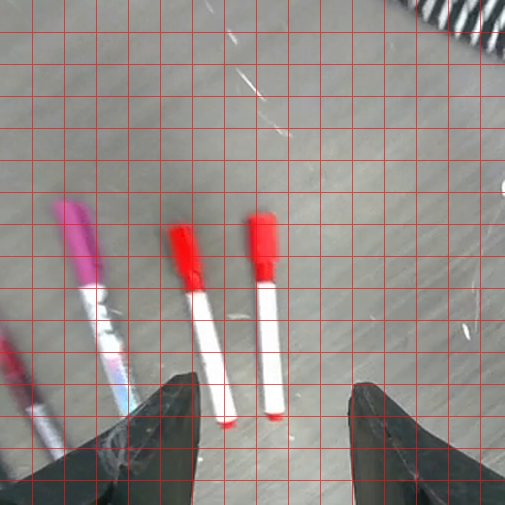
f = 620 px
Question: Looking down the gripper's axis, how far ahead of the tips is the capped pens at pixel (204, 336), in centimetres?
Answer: 10.3 centimeters

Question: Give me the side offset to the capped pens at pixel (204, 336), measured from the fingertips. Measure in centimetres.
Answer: Left by 3.4 centimeters

